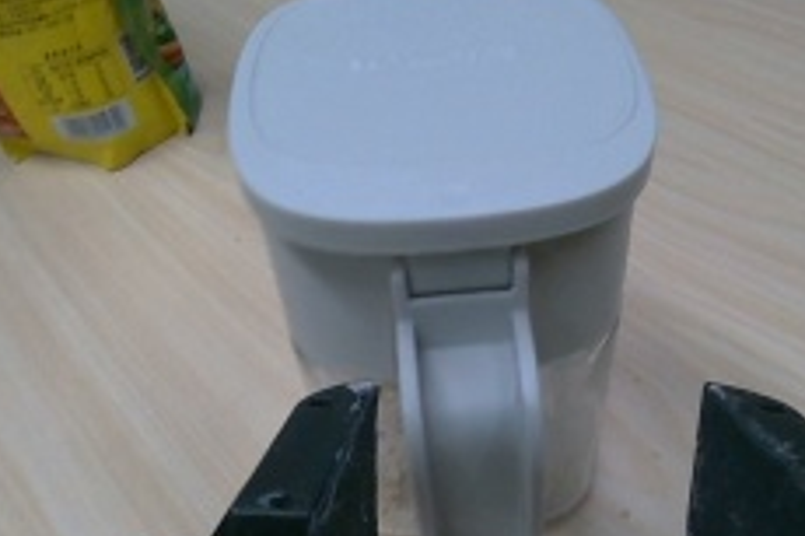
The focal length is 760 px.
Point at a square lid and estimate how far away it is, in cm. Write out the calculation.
Position in the image: (442, 117)
Edge pixels: (234, 130), (649, 98)
Apparent size = sqrt((649 - 234)^2 + (130 - 98)^2) = 416 px
Real size ≈ 7.6 cm
Distance from the camera = focal length * real size / apparent size = 760 * 7.6 / 416 = 13.9 cm
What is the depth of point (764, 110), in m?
0.341
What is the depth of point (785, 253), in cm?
27.7
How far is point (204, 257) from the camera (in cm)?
28.5
